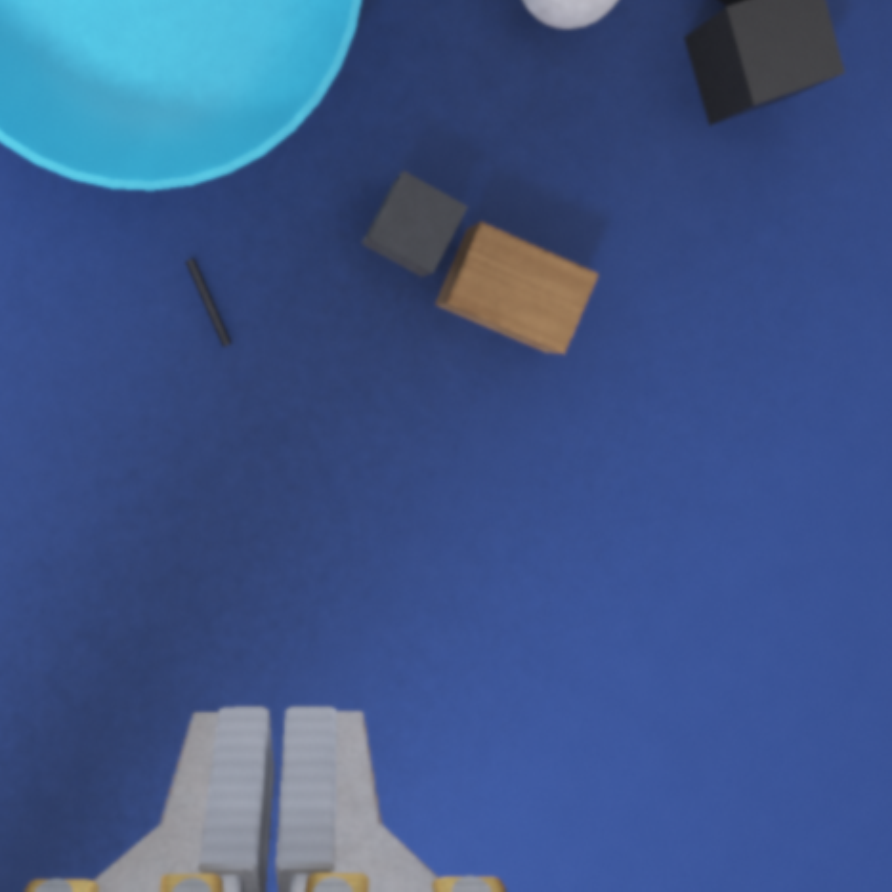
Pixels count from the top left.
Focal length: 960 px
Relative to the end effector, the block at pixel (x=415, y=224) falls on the right.
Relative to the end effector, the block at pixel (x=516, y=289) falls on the right.
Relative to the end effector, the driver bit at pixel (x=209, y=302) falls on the left.
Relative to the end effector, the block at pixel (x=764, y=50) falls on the right.
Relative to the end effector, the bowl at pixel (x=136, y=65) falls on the left.
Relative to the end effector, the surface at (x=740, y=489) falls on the right.
